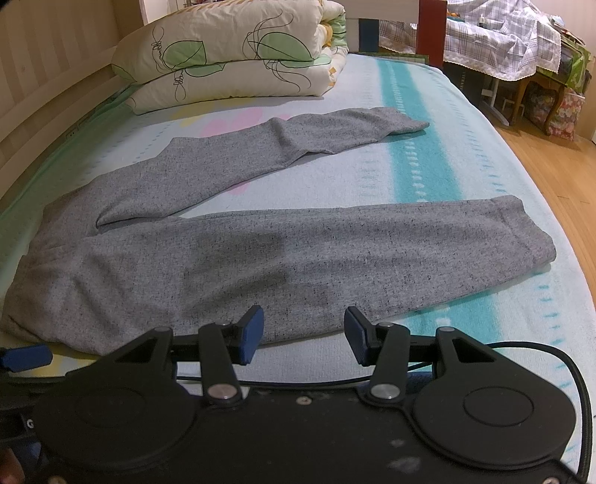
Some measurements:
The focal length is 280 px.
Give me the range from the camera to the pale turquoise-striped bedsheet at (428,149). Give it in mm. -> About 474 mm from the camera.
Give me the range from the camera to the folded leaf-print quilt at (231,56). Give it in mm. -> About 590 mm from the camera.
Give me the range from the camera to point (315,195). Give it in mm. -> About 406 mm from the camera.
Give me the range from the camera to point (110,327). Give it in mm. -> About 290 mm from the camera.
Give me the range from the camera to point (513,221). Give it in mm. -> About 345 mm from the camera.
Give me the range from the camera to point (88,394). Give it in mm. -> About 45 mm from the camera.
